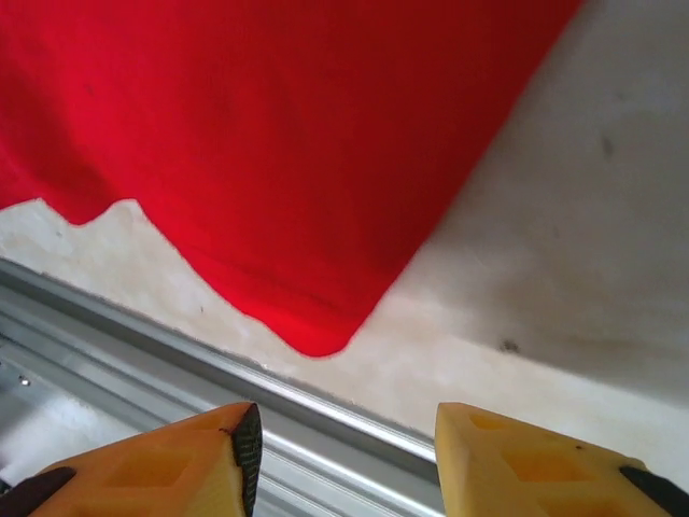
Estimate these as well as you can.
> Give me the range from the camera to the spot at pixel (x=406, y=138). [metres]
It's about 0.085 m away.
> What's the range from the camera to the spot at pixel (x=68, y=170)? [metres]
0.141 m or so.
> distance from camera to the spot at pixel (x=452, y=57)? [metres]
It's about 0.073 m away.
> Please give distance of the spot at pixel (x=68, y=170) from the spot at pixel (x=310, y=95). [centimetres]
10.1 cm or so.
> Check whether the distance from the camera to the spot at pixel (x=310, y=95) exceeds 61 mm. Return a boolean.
True
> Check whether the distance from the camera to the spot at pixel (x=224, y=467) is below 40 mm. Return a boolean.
False
